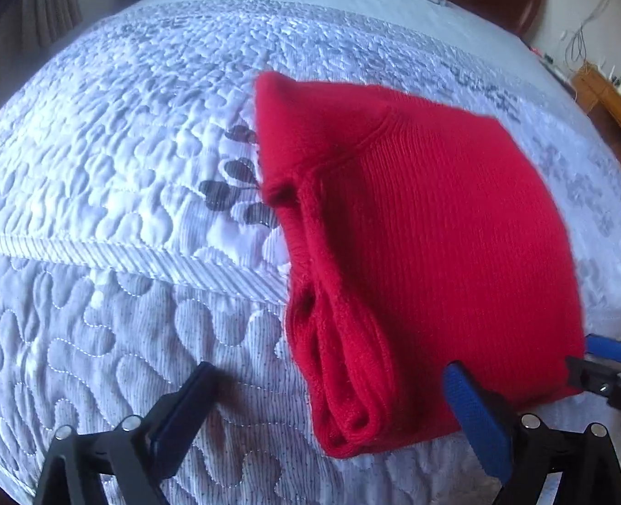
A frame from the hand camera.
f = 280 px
(1) Give me the depth of point <416, 151>.
Solution: about 15.6 centimeters
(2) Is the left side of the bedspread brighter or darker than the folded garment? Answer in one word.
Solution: Brighter
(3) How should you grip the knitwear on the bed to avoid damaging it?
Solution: Pinch a thick fold gently and lift slowly so the knit doesn't snag or stretch.
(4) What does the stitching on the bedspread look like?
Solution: It is quilted with winding, curvy lines that form raised, puffy shapes.
